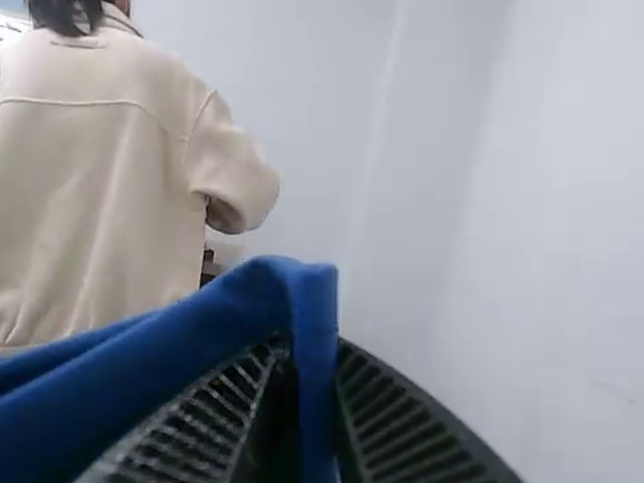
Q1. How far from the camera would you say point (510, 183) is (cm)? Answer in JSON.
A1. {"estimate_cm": 116.7}

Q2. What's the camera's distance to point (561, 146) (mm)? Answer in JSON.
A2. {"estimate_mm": 1028}

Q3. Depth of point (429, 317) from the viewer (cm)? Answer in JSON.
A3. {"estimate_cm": 143.8}

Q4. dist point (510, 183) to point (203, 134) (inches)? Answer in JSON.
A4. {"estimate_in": 23.5}

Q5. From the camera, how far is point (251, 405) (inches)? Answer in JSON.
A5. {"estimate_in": 4.2}

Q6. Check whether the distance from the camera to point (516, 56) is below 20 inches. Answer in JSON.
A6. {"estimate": false}

